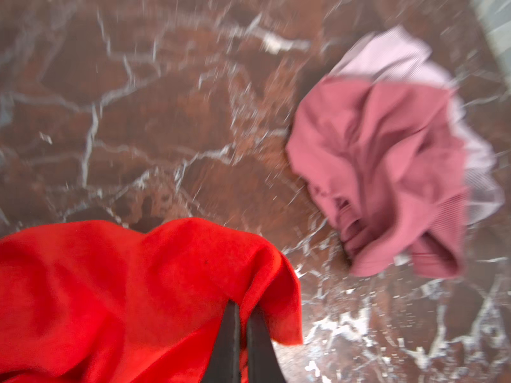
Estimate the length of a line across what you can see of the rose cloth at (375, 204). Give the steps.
Actual size ≈ 18.8 cm
Edges: (374, 273), (378, 82)
Size in the image = √((378 − 374)² + (273 − 82)²) = 191 px
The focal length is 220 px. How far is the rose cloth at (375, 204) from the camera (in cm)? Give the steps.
Depth = focal length × actual size ÷ size in the image = 220 × 18.8 ÷ 191 = 21.7 cm
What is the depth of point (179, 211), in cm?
23.0
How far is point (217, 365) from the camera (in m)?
0.061
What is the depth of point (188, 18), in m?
0.266
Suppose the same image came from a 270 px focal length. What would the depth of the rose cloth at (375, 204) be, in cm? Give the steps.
Depth = focal length × actual size ÷ size in the image = 270 × 18.8 ÷ 191 = 26.6 cm
